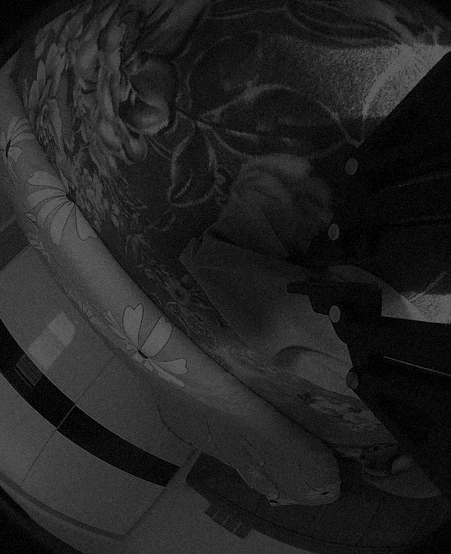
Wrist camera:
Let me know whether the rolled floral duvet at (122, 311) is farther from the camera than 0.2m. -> Yes.
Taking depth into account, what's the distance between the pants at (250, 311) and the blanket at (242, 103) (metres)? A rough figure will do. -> approx 0.15m
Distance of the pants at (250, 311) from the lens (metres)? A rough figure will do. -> That's 0.17m.
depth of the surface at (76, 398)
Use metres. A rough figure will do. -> Roughly 0.97m from the viewpoint.
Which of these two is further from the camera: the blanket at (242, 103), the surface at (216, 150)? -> My answer is the surface at (216, 150).
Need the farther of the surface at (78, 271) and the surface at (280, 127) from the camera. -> The farther one is the surface at (78, 271).
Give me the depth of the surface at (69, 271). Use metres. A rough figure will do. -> Estimated at 0.27m.
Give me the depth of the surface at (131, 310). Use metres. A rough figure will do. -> Estimated at 0.26m.
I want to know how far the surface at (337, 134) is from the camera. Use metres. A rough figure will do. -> Looks like 0.07m.
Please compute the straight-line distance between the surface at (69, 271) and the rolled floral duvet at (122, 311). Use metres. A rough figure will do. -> ~0.13m
